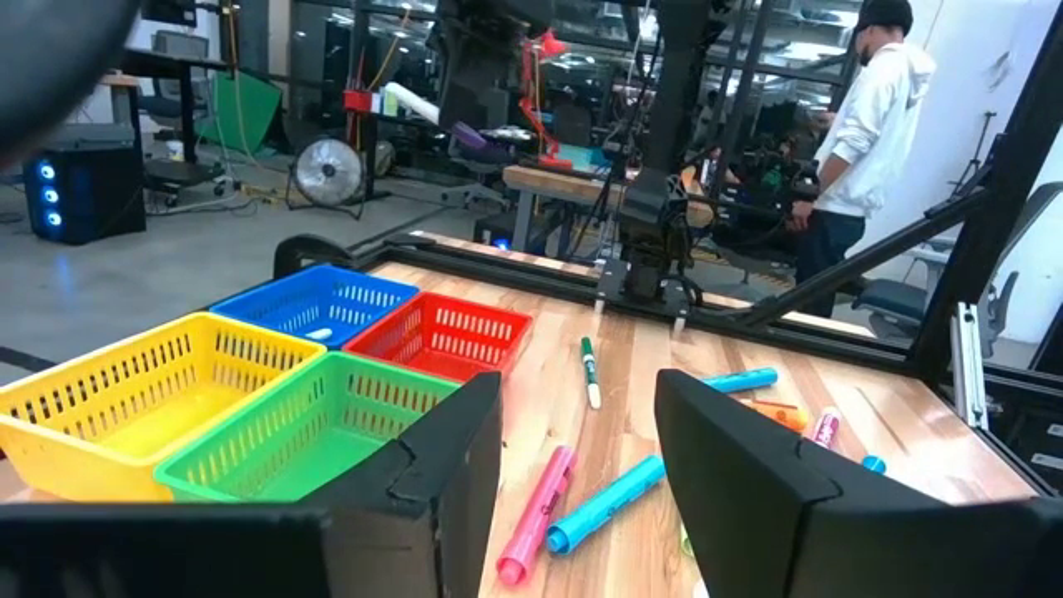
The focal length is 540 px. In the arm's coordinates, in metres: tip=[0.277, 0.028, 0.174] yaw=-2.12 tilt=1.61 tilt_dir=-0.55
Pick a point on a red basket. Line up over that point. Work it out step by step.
Red basket: pixel (449, 338)
Where the gripper would land: below the image
Offset right in the image ~ -0.076 m
Offset up in the image ~ 0.391 m
Image right, in the arm's axes = (cos(yaw), sin(yaw)) = (cos(-2.12), sin(-2.12)) = (-0.522, -0.853)
Image up, in the arm's axes = (-sin(yaw), cos(yaw)) = (0.853, -0.522)
Move = offset right * image right + offset up * image up = -0.076 * (-0.522, -0.853) + 0.391 * (0.853, -0.522) = (0.373, -0.139) m
New position = tip + move = (0.277, 0.028) + (0.373, -0.139) = (0.650, -0.111) m
Distance to move = sqrt(0.373**2 + (-0.139)**2) = 0.398 m
Lined up already (within 0.02 m)? 0.398 >= 0.02, so no
